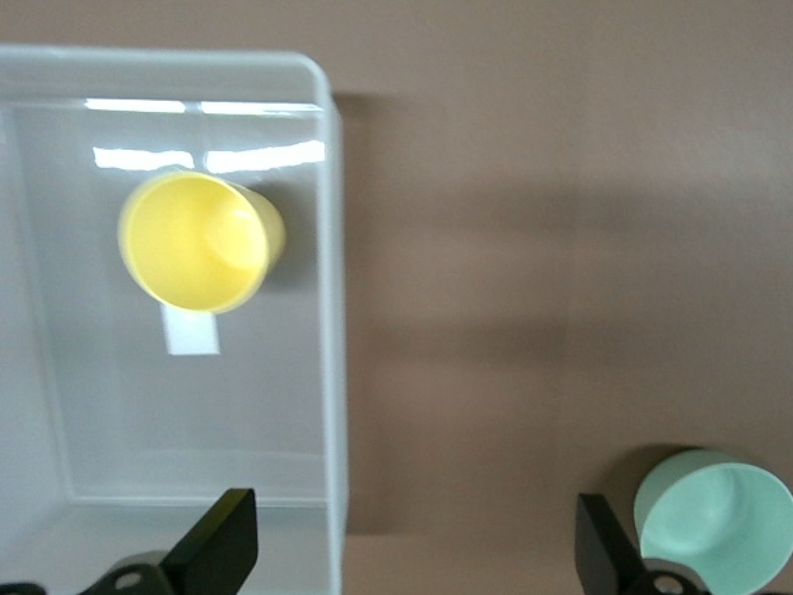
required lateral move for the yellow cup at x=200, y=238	Left.
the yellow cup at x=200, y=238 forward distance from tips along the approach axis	205 mm.
